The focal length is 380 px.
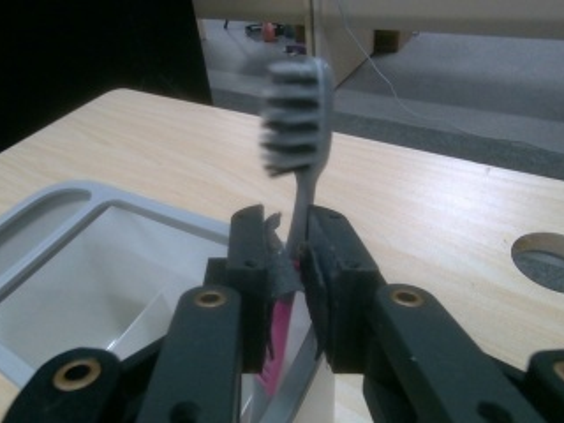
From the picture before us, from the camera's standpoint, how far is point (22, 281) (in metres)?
0.14

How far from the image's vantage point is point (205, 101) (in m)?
1.28

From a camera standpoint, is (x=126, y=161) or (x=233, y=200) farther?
(x=126, y=161)

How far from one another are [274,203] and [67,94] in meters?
0.73

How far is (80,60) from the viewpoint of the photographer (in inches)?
32.52

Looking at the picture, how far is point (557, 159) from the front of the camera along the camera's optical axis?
1.33 metres

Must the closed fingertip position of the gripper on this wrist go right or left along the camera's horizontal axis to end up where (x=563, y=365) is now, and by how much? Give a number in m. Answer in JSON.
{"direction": "right", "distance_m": 0.043}

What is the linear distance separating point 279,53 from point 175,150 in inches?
79.02

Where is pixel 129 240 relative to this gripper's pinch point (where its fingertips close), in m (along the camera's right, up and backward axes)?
(-0.071, -0.007, -0.062)

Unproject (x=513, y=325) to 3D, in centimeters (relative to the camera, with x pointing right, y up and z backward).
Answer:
(13.0, -6.4, -22.6)

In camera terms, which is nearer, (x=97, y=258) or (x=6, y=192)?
(x=97, y=258)

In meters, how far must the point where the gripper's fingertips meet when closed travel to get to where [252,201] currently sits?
0.21

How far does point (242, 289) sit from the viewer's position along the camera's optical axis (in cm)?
7.5

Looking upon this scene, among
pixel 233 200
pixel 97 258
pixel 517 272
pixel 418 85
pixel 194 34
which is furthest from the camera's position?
pixel 418 85

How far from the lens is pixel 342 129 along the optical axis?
5.197 ft

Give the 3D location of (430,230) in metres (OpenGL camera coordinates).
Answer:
(0.105, -0.013, -0.282)

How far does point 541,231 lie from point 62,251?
0.959ft

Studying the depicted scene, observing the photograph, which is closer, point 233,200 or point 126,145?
point 233,200

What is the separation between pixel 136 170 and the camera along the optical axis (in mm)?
374

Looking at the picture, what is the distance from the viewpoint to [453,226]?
11.15 inches

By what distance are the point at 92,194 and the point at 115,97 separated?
15.64 inches

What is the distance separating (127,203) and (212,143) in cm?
24.6

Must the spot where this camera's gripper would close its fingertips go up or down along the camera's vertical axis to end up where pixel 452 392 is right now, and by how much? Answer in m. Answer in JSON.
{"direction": "down", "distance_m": 0.017}

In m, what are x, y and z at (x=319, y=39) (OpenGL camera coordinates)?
(0.148, 0.687, -1.544)

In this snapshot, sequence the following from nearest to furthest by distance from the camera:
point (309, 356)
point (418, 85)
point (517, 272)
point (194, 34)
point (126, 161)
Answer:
point (309, 356), point (517, 272), point (126, 161), point (194, 34), point (418, 85)

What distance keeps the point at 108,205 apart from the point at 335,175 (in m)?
0.22

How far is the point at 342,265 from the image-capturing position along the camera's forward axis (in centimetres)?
7.6
